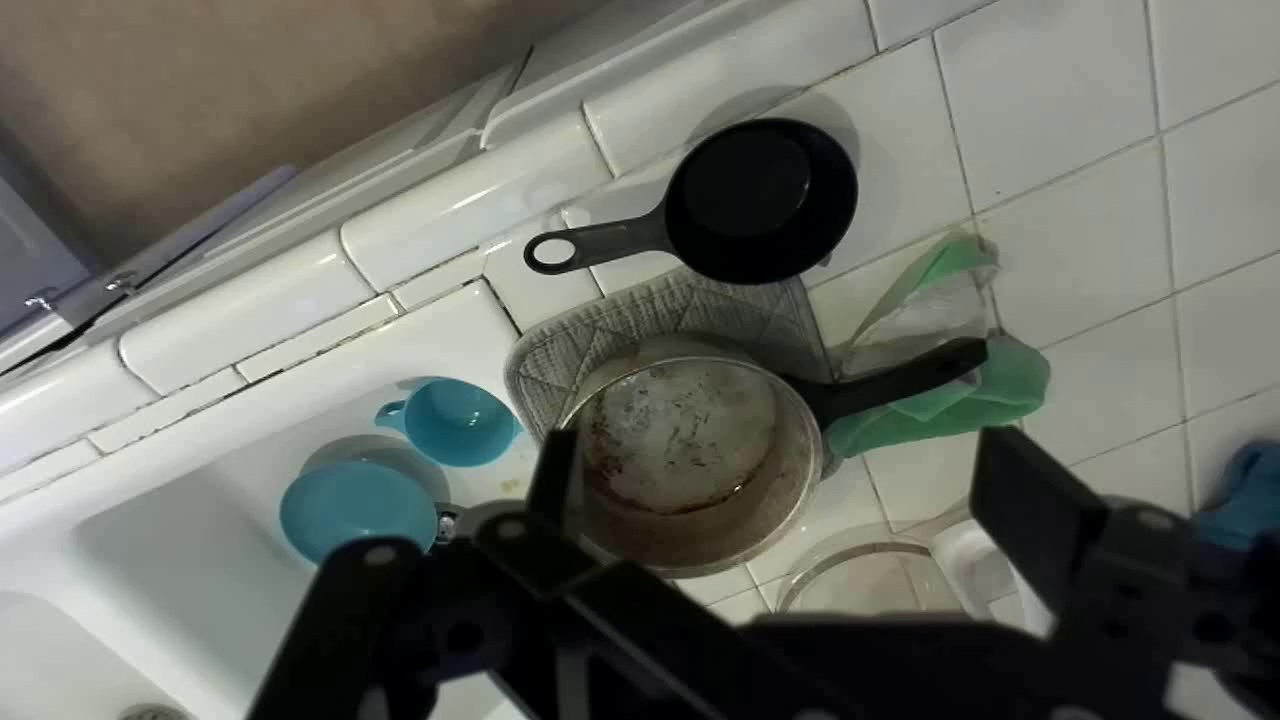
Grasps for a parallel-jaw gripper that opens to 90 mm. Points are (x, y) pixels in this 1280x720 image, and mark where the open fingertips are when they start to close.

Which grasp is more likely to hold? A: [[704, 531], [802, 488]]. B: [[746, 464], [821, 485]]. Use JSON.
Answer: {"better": "B", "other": "finger_hits_object"}

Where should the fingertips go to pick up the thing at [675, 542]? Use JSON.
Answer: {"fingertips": [[760, 443], [840, 430]]}

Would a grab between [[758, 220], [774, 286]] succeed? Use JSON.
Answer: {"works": true}

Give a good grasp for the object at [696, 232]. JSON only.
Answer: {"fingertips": [[664, 275], [712, 192]]}

